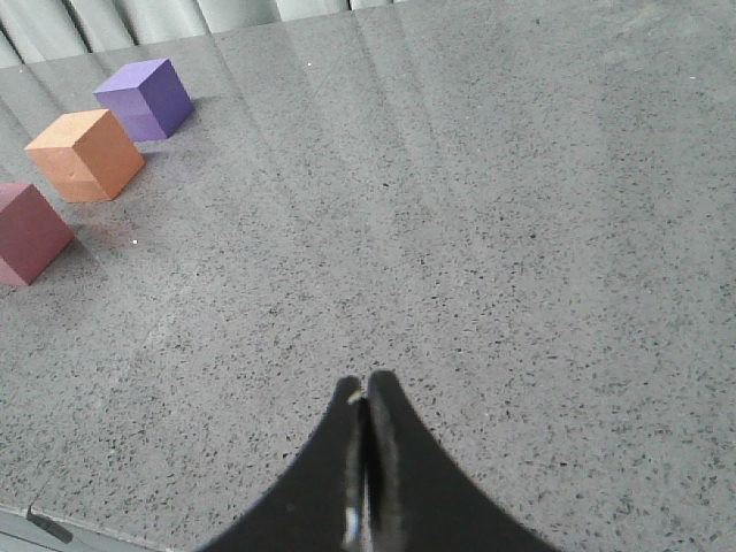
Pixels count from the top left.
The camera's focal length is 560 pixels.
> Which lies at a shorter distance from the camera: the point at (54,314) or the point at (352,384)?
The point at (352,384)
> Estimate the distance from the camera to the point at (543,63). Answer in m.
0.493 m
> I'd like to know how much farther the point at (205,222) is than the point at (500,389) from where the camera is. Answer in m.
0.181 m
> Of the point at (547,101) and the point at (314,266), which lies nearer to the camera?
The point at (314,266)
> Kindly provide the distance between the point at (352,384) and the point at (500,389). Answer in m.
0.187 m
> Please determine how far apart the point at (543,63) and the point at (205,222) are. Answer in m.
0.317 m
